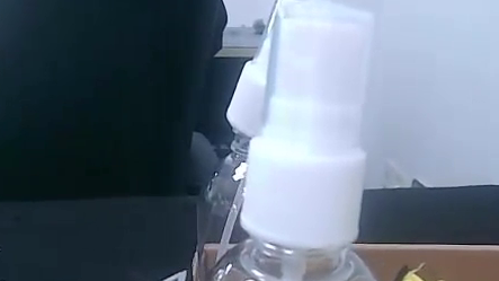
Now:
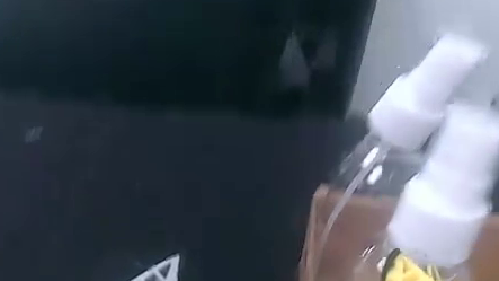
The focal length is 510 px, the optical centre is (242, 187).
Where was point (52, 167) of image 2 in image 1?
out of view
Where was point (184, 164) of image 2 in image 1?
[47, 258]
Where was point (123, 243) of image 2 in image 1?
out of view
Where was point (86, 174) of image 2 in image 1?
out of view
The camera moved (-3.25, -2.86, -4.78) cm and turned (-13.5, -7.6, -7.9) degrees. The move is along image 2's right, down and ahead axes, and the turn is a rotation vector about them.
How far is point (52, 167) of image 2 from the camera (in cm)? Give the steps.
Same point in image 1: out of view, so can't triangulate
Depth ≈ 35.5 cm
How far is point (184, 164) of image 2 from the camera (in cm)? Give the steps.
Same point in image 1: (47, 258)
Lens distortion: small
With the camera's turn undone = (47, 258) rotated by (13.5, 7.6, 7.9) degrees = (122, 115)
Shift in x = 122 - 184 = -62 px
Pixels from centre = 122 - 242 = -120 px
Depth = (focal length * move right - pixels from centre * move ahead) / shift = (510 * (-3.25) - (-120) * (-4.78)) / (-62) = (-1657.5 - 573.6) / (-62) = -2231.1 / (-62) = 36.0 cm
